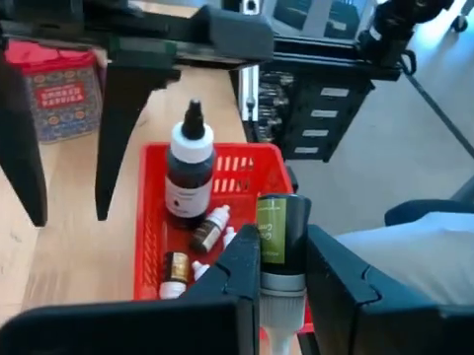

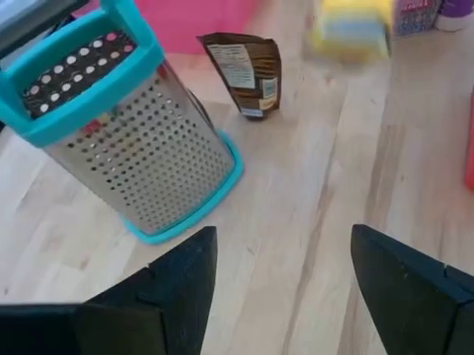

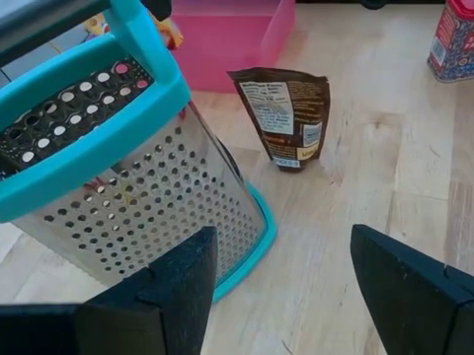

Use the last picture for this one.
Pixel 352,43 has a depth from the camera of 41.4 cm.
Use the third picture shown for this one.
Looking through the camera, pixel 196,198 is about 20.0 cm away.
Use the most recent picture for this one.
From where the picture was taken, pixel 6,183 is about 13.9 cm away.
